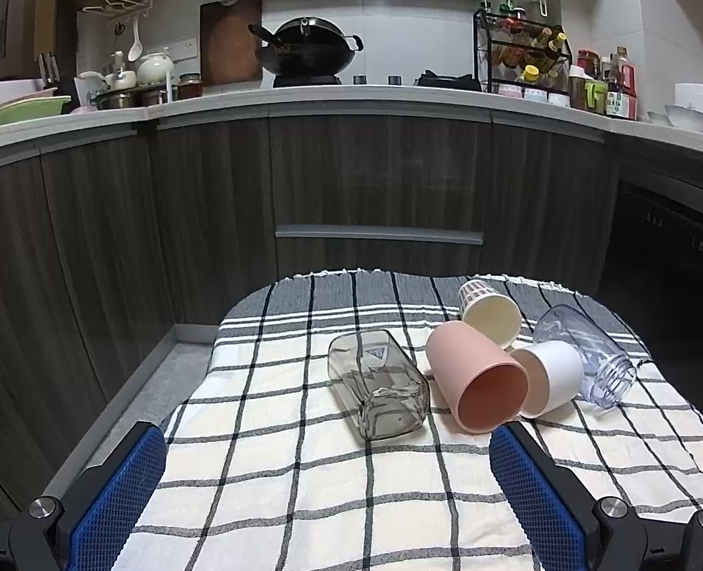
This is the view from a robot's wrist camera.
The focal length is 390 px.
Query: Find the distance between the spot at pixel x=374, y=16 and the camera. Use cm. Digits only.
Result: 128.9
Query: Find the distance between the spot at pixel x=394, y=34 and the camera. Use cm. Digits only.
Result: 131.6
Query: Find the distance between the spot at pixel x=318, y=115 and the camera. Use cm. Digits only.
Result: 96.2
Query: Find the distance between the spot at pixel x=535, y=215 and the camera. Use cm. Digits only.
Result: 102.3
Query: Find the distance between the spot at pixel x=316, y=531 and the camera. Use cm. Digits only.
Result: 22.9
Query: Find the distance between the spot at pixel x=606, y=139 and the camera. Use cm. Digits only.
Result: 90.0
